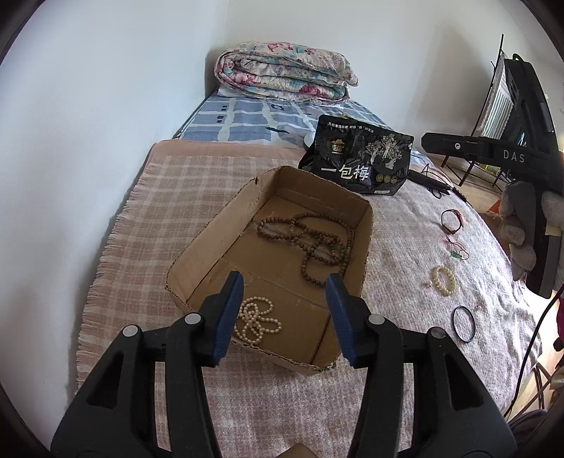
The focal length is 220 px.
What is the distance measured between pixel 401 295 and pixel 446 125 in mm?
2311

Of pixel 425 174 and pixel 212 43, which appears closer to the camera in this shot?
pixel 425 174

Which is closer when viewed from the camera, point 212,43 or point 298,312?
point 298,312

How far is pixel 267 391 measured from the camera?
17.0 centimetres

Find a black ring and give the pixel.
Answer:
(463,323)

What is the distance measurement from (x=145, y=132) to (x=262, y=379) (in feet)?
1.658

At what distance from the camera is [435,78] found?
4.176 feet

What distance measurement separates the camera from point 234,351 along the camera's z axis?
195 millimetres

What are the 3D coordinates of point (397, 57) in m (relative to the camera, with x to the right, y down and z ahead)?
(0.921, -1.321, 1.182)

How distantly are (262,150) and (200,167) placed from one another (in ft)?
0.527

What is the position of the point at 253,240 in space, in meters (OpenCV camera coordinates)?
(-0.041, 0.027, 0.304)

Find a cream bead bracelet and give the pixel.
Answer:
[445,279]

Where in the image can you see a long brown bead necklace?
[317,240]

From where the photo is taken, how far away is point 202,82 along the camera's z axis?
798mm

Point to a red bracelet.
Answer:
[452,221]

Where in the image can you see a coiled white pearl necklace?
(255, 319)

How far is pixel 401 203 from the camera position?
45.0cm

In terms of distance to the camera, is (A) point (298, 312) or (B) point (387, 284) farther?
(B) point (387, 284)

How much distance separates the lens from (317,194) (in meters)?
0.353

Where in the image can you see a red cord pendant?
[456, 251]

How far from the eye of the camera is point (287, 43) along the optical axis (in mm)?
846

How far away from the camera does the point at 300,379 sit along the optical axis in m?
0.185

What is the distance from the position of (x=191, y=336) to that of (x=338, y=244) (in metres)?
0.271
